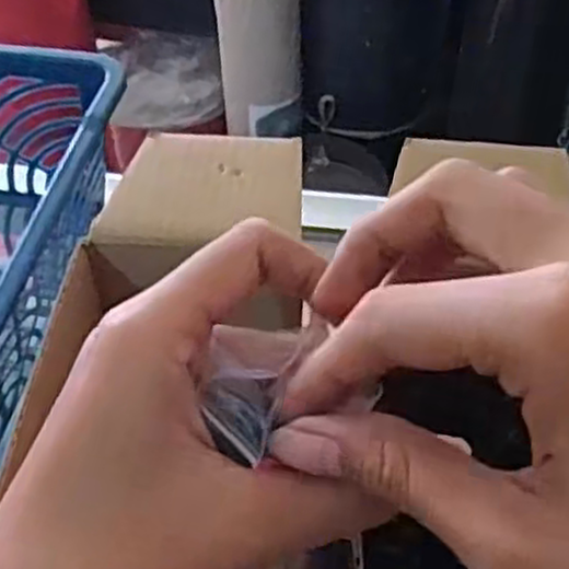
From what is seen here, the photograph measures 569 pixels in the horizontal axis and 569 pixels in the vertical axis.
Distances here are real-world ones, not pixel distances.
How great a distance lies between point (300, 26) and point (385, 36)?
124 millimetres

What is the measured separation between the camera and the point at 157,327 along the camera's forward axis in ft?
0.619

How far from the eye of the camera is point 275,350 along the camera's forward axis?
199 mm

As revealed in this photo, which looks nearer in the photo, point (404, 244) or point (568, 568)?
point (568, 568)

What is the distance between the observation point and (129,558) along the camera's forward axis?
0.581 ft

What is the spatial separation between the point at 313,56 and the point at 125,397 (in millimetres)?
1103

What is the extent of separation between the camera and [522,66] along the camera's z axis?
3.630 feet

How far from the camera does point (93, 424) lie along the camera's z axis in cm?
18.2

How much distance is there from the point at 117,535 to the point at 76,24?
4.535 feet

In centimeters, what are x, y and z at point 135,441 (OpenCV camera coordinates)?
(-3.1, 3.3, 18.2)

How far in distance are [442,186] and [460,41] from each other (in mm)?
1144

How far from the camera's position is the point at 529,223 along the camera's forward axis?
159 millimetres

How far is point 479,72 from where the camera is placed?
1.220 metres

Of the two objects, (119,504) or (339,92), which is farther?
(339,92)

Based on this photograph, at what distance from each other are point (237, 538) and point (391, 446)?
40 millimetres

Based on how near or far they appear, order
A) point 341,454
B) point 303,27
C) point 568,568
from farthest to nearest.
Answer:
point 303,27 → point 341,454 → point 568,568

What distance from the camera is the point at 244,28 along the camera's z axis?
3.730 feet

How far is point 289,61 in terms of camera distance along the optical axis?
1207 mm

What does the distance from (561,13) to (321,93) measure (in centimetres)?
36.3

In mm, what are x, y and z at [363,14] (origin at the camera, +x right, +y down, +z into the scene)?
(112, -380, 1165)

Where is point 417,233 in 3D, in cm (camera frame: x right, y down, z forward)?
(2.9, -1.1, 18.0)

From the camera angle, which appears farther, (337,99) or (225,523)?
(337,99)

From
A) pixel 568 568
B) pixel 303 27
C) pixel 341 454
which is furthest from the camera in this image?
pixel 303 27
